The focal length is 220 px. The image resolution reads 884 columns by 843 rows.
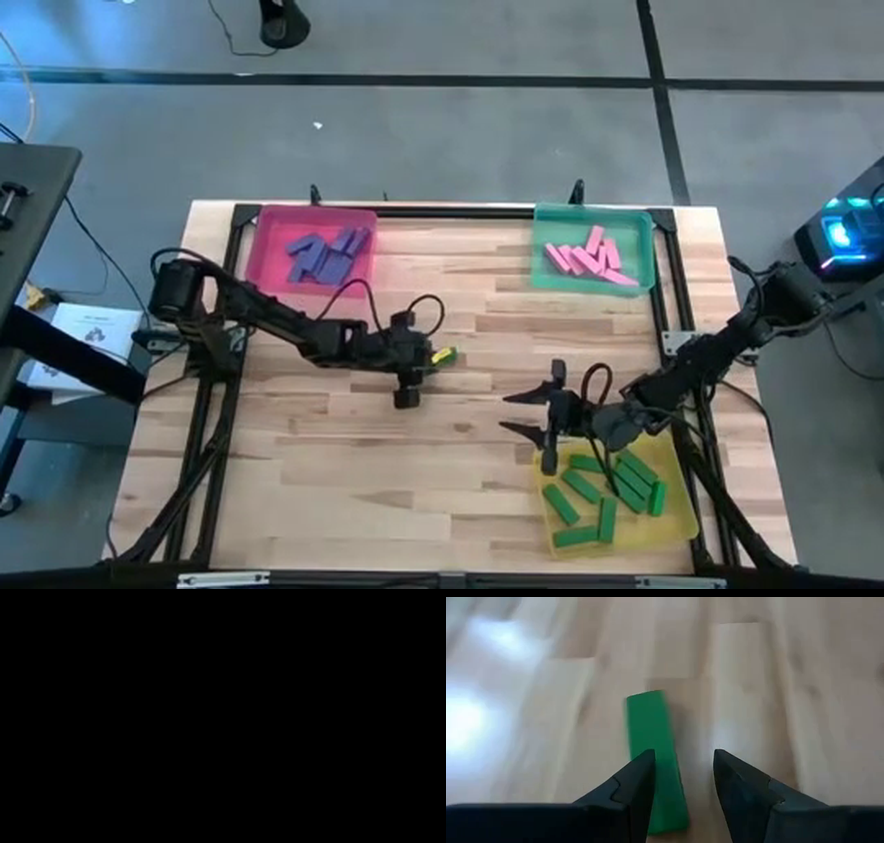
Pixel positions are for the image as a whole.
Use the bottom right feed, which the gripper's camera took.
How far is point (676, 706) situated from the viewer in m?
0.140

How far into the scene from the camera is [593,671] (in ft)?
0.527

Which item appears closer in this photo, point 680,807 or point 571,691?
point 680,807

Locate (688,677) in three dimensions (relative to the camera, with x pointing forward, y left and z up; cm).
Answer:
(14.8, -1.5, 2.9)

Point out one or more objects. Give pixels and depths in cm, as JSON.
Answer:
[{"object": "single green block", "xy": [652, 743], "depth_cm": 11.6}]

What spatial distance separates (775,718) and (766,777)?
63 mm

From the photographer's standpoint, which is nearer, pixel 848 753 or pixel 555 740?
pixel 848 753

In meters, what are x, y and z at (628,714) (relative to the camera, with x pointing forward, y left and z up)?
(0.126, 0.021, 0.004)

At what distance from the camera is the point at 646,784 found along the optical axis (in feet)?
0.263

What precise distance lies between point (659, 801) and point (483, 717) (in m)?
0.143

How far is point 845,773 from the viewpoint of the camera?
0.111 metres

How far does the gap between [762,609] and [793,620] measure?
0.95 inches

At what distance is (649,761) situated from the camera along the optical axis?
0.090 m

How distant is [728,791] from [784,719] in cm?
6.6

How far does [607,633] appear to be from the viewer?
176mm

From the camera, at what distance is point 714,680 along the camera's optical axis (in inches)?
5.70

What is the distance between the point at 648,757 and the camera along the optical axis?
0.094 m

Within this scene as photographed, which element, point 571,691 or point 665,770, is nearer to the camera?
point 665,770
